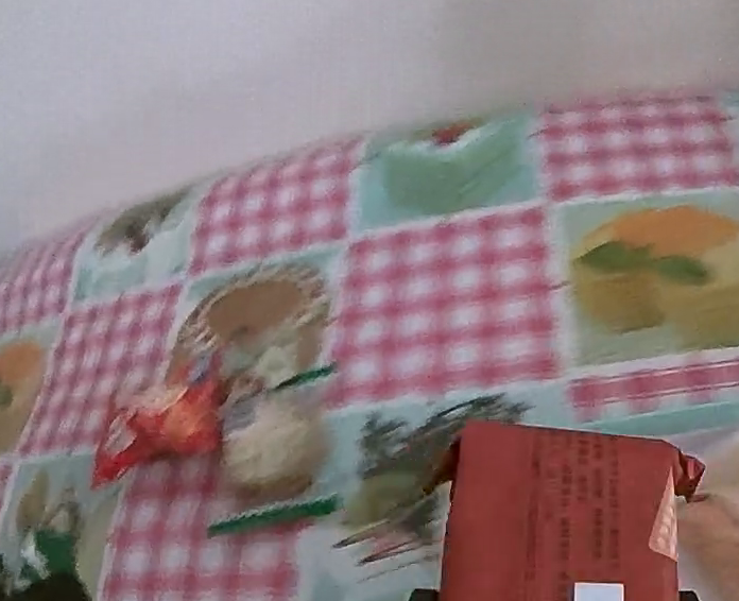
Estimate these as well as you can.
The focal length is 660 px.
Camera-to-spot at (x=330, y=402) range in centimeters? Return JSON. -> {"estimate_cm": 32.5}
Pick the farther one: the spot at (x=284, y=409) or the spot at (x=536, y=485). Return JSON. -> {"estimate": "spot at (x=284, y=409)"}
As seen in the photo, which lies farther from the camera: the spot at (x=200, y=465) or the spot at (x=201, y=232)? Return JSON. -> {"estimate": "spot at (x=201, y=232)"}
